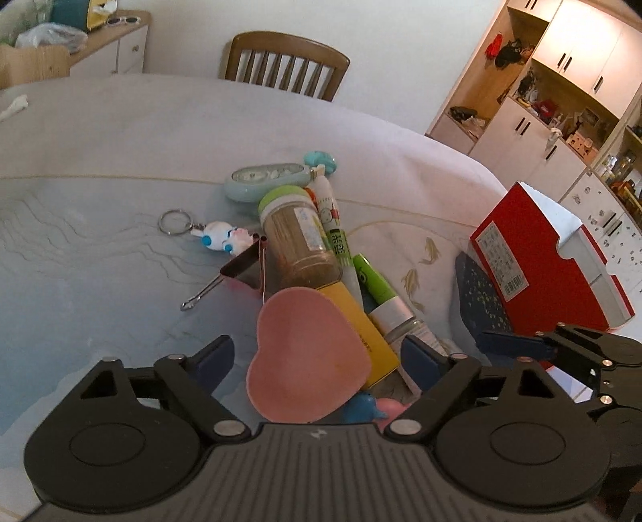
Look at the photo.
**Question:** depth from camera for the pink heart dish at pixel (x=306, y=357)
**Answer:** 16.0 cm

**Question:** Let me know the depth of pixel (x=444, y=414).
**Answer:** 6.4 cm

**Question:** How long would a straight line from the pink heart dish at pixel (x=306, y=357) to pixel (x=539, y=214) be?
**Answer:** 30.5 cm

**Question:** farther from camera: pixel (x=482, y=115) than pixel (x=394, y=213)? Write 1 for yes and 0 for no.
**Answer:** 1

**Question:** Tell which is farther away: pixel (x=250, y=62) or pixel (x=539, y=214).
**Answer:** pixel (x=250, y=62)

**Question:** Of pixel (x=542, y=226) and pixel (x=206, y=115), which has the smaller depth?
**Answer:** pixel (x=542, y=226)

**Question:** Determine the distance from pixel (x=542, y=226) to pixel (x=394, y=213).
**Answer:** 18.2 cm

